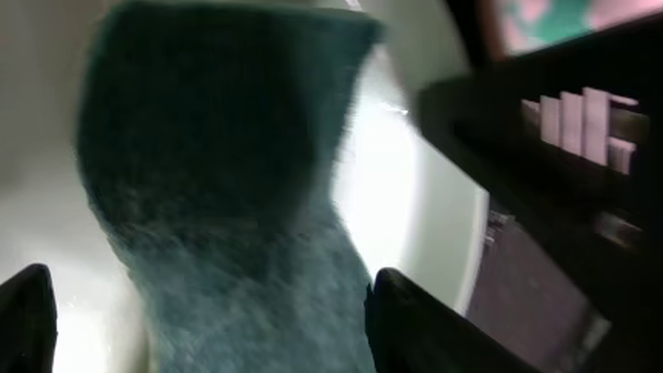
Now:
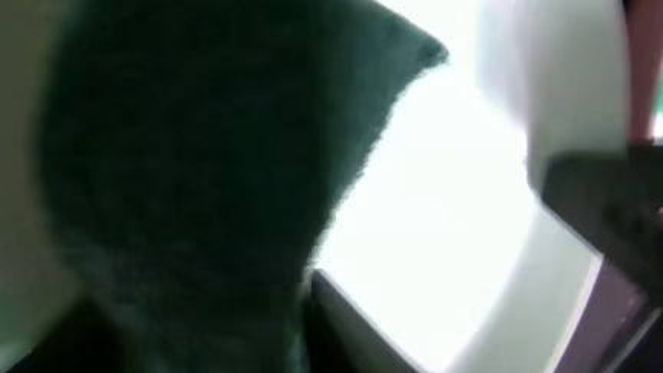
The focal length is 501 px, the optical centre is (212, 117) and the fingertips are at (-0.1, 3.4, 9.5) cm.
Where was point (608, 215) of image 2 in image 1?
[455, 129]
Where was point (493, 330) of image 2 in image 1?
[415, 249]
